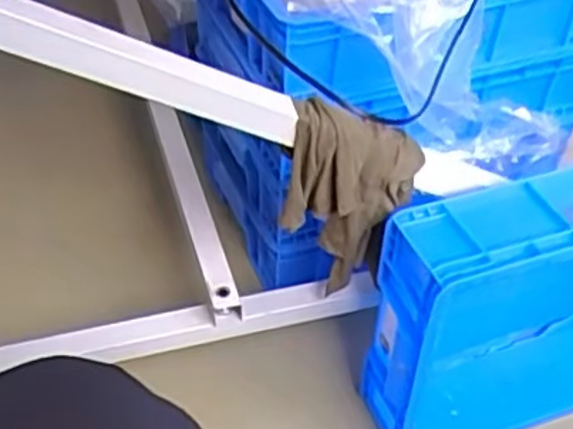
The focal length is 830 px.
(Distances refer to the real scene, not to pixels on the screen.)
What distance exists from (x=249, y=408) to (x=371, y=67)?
0.428m

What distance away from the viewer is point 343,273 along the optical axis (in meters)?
0.853

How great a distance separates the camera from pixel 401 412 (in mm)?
841

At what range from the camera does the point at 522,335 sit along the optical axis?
100.1 cm

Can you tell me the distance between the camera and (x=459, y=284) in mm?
724

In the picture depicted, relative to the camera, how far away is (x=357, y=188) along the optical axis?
760mm

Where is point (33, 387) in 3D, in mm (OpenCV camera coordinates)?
(-130, 89, 415)

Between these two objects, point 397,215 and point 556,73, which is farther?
point 556,73

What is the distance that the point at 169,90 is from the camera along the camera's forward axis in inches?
25.69

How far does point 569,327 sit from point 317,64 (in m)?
0.466

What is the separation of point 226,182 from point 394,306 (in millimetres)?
371

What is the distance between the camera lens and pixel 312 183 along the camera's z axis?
0.731 m

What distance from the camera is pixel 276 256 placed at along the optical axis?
982mm

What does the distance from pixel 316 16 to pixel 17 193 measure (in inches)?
27.29

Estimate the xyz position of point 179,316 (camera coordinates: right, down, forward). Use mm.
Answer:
(-115, 110, 885)

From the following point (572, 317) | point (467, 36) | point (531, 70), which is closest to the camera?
point (467, 36)

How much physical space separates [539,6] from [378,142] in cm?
25.8

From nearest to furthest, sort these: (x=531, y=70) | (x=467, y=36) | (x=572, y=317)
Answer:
(x=467, y=36) → (x=531, y=70) → (x=572, y=317)

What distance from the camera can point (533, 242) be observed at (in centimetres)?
74.6

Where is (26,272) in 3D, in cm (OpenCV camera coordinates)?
(-42.1, 9.3, 131.5)

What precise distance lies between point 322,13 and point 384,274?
0.253 m

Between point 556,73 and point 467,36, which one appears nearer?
point 467,36

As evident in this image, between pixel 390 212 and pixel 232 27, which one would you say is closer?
pixel 390 212
